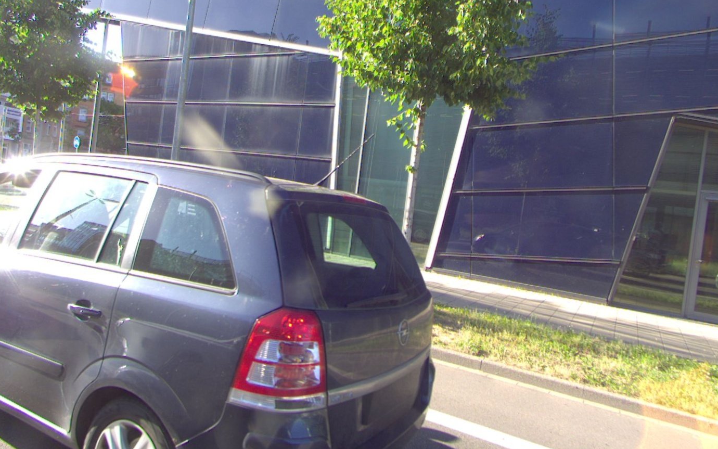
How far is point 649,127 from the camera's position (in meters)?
9.93

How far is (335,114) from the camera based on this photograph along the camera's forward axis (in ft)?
42.5

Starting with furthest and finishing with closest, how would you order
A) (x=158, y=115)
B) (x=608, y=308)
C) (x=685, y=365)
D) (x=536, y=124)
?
(x=158, y=115), (x=536, y=124), (x=608, y=308), (x=685, y=365)

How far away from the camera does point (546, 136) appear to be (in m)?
10.7

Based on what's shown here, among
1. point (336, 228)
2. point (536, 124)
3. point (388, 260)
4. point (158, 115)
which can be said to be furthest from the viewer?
point (158, 115)

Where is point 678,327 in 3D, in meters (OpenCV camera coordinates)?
(5.34, 1.65, 9.09)

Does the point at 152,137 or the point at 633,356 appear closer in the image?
the point at 633,356

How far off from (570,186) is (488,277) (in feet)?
7.94

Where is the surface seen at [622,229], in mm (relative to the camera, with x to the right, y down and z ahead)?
(4966, 80, 10112)

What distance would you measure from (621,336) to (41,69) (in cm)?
1205

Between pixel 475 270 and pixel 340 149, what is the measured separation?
14.5 feet

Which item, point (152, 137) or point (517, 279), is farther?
point (152, 137)

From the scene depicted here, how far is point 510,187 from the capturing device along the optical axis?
1107cm

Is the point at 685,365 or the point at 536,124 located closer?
the point at 685,365

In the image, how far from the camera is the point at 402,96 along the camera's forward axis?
6.88 metres

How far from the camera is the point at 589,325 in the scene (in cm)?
823

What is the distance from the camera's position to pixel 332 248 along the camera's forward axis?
6.68 ft

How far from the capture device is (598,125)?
407 inches

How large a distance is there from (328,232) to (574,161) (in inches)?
380

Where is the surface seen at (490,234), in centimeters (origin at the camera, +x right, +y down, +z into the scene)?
(278, 19, 1121)

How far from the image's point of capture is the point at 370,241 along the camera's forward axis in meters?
2.37

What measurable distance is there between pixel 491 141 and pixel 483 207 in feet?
4.57

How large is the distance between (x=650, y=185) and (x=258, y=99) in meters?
9.65
